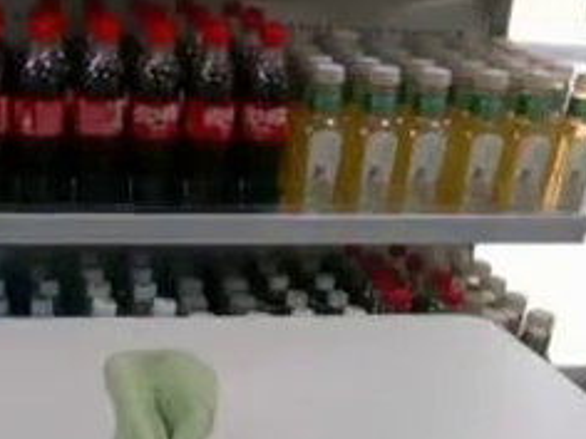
[request] Estimate how far from the lens the spot at (358, 189) is. Measure in cm. Format: JSON
[reply] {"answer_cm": 113.8}
[request] Estimate how far from the lens the spot at (53, 172) is. Measure in cm. Format: JSON
[reply] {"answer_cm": 101.9}
[request] Estimate how far from the lens the spot at (70, 383) is. Measure in cm. Format: JSON
[reply] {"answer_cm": 46.8}
[request] Estimate how far from the lens the spot at (368, 107) is. Measure in cm. Format: JSON
[reply] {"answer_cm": 111.9}
[request] Estimate how far from the lens the spot at (105, 333) is. Measure in cm. Format: JSON
[reply] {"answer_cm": 54.2}
[request] Estimate how far from the lens the spot at (68, 117) is. Measure in cm. Format: JSON
[reply] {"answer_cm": 101.8}
